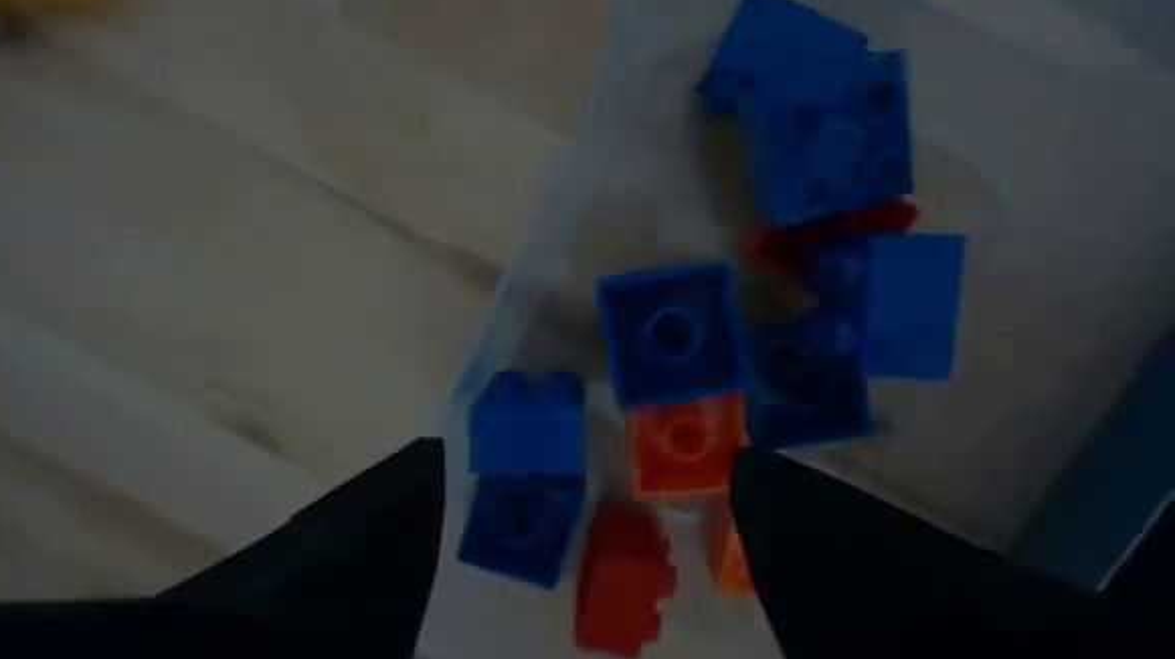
Q: Is the small blue block located at (670, 308) narrower than a width of 7 centimeters? True or false?
A: True.
Q: Can you confirm whether the larger blue block located at (524, 415) is narrower than 6 centimeters? True or false?
A: True.
Q: In the camera's frame, what displacement brings the small blue block located at (670, 308) to where the larger blue block located at (524, 415) is? Give left/right, up/down and forward/back. Give it in cm.
A: 3.5 centimeters left, 2.8 centimeters down, 1.8 centimeters forward.
Q: Moving the larger blue block located at (524, 415) toward the red block located at (629, 573): up or down, as seen in the picture?
A: Down.
